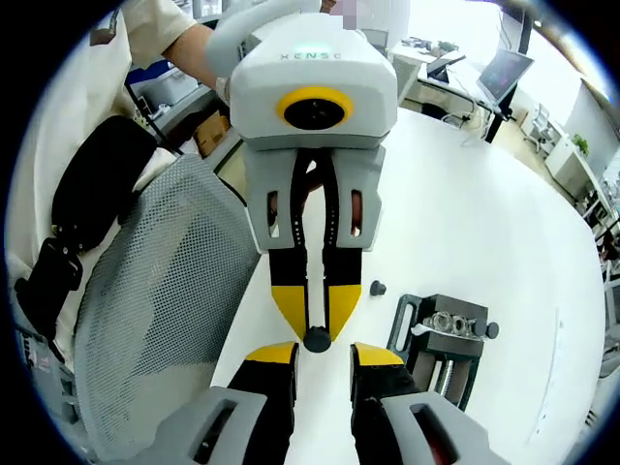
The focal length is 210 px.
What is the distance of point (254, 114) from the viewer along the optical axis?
6.5 centimetres

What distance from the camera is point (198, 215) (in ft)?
0.677

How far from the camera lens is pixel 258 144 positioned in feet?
0.308

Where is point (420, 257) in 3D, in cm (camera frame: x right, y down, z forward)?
(13.6, 1.6, 25.2)

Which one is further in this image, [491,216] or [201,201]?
[491,216]

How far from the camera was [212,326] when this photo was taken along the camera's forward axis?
24.7 centimetres

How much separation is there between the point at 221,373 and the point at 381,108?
28.7 cm

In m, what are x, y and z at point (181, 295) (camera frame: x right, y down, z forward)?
(-0.169, 0.062, 0.206)

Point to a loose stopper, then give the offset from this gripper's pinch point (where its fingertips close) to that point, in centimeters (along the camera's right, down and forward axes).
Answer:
(378, 287), offset (6.4, -1.4, 10.0)

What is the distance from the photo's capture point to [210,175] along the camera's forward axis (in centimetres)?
20.3

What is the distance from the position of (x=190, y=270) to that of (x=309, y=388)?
19.6cm

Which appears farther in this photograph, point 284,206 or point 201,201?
point 201,201

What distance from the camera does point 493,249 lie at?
24.9 centimetres

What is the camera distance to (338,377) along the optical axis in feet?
0.637

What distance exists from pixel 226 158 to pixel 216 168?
0.134 meters

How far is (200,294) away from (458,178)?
47.5 cm

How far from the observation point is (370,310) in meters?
0.227

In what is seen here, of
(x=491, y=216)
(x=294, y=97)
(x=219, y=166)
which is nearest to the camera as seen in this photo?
(x=294, y=97)
